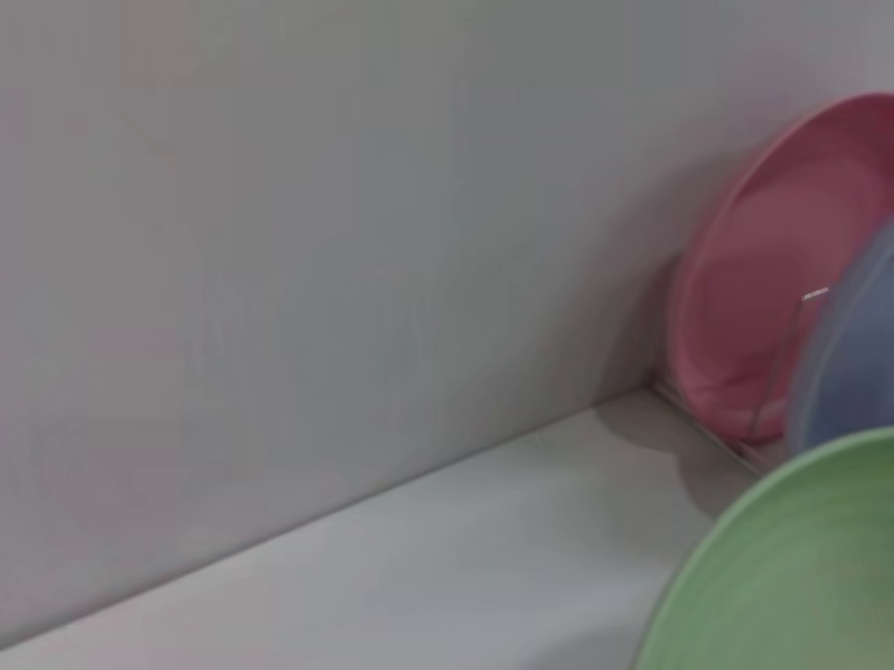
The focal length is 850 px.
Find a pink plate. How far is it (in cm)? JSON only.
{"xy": [782, 279], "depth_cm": 48.2}
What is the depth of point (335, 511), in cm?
46.7
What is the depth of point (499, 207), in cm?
40.1
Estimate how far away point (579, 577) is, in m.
0.428
